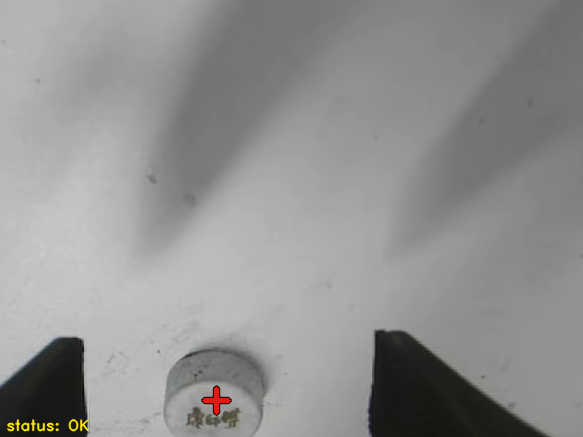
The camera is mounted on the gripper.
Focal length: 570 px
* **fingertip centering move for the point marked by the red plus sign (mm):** left by 4, down by 31
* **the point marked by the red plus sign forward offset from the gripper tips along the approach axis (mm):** 32
